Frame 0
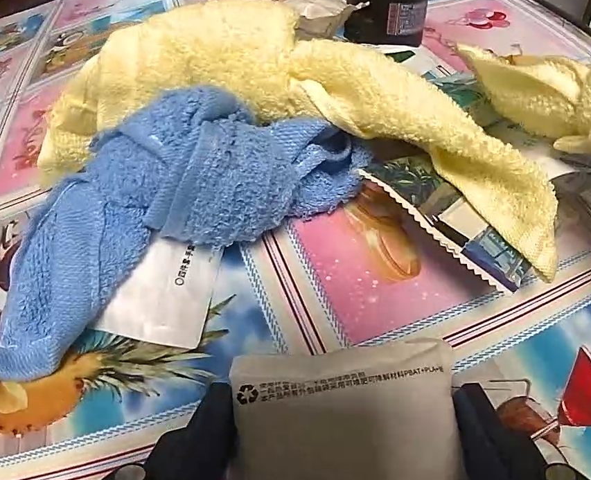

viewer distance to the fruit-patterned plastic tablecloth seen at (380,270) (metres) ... 0.16
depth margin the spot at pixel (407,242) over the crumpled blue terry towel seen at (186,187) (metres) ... 0.03
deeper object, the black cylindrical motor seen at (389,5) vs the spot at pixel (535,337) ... black cylindrical motor seen at (389,5)
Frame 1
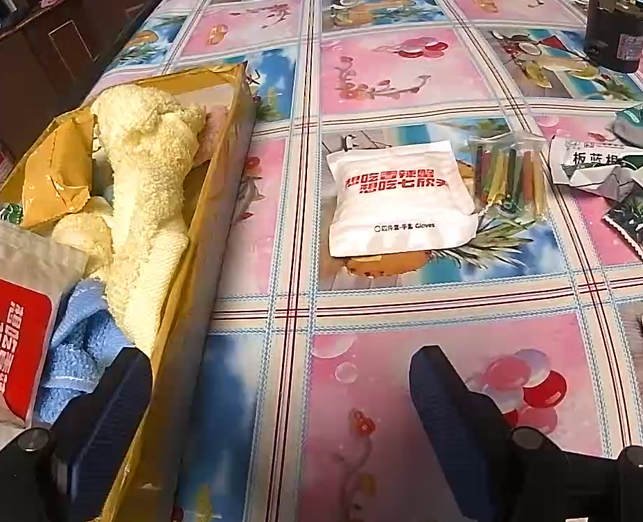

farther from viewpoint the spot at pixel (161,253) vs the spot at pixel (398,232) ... spot at pixel (398,232)
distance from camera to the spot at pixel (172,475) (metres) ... 0.15
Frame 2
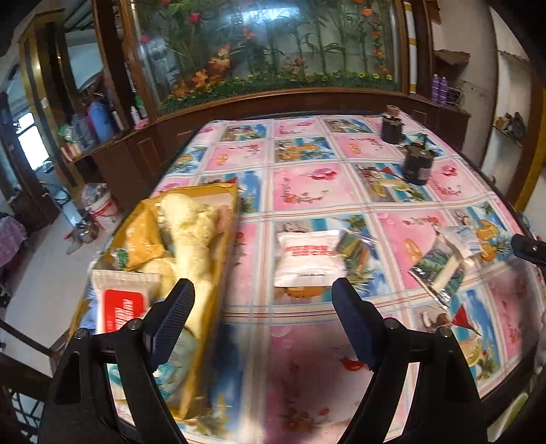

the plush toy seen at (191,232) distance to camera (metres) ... 0.22
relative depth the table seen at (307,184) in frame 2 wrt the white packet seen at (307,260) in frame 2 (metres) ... 0.12
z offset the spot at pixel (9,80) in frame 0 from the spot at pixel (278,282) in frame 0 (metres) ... 0.15
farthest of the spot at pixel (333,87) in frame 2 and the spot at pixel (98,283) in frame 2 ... spot at pixel (333,87) in frame 2
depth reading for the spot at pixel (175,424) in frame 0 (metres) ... 0.12
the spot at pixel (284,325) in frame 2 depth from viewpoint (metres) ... 0.19
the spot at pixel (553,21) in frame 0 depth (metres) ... 0.31
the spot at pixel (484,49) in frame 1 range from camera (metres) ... 0.32
